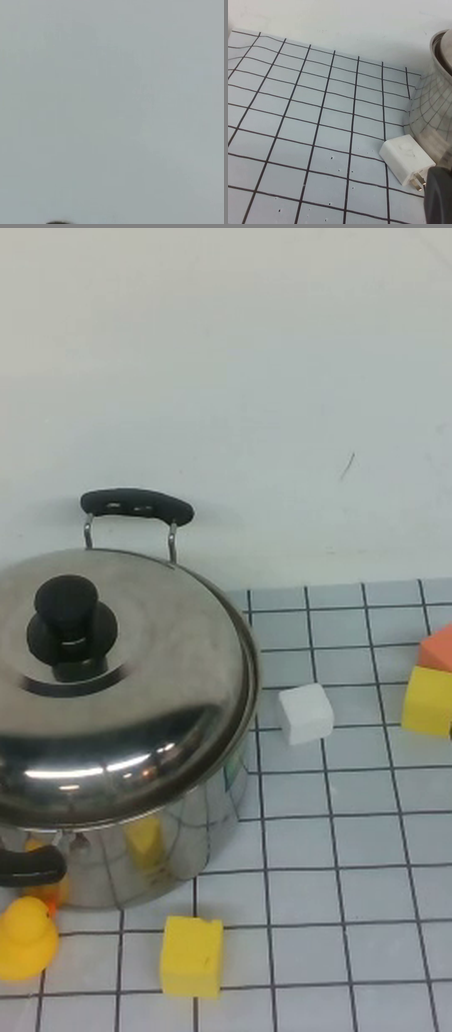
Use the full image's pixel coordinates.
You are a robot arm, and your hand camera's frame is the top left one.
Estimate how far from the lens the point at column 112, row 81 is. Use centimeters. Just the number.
71.3

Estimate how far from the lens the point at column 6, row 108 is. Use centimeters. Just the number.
82.7

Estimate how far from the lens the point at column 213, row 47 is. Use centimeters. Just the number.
63.0

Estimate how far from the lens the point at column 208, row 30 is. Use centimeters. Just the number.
63.2

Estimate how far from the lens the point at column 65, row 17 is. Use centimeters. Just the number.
74.4

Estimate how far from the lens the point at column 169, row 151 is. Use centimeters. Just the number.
67.5

